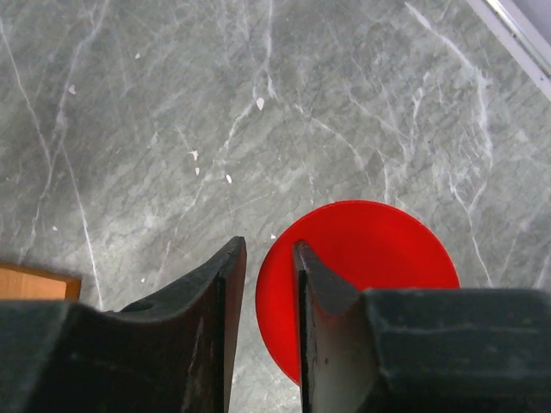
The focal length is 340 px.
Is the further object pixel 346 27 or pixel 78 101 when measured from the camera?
pixel 78 101

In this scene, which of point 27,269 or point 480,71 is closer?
point 480,71

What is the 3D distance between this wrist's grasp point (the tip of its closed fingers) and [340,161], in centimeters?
17.0

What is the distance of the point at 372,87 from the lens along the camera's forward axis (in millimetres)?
299

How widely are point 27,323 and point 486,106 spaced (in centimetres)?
33.6

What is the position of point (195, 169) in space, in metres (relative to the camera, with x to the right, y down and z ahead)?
(-0.082, -0.033, 0.319)

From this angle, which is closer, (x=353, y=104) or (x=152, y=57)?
(x=353, y=104)

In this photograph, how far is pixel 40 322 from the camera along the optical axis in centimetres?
3.3

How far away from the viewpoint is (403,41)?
296 millimetres

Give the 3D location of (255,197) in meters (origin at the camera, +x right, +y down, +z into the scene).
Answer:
(-0.024, -0.006, 0.311)

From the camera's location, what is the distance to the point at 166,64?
0.33 metres

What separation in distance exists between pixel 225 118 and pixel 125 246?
0.16 metres

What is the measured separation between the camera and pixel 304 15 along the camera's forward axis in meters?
0.31

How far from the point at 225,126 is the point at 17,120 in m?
0.22

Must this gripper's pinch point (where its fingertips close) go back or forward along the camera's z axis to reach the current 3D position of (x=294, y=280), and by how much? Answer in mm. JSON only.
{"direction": "back", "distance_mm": 22}

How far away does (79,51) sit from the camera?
0.34m

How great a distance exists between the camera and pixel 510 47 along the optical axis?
0.942 feet

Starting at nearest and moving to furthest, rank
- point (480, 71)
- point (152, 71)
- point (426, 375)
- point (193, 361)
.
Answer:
point (426, 375) < point (193, 361) < point (480, 71) < point (152, 71)

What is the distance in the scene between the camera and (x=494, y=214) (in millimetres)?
284

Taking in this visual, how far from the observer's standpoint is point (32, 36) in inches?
13.56

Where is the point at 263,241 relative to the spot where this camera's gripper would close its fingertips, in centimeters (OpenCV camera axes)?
(-1.3, 1.7, 16.0)

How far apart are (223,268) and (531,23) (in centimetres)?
35.4

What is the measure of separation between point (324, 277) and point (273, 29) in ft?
0.93

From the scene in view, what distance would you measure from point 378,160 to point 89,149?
0.28 m

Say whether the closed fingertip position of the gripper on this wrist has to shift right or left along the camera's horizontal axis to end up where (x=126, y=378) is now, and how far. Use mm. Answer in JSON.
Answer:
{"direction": "left", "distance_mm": 18}

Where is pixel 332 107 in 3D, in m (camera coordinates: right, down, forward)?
(0.045, -0.087, 0.303)

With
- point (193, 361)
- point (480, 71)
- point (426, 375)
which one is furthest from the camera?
point (480, 71)
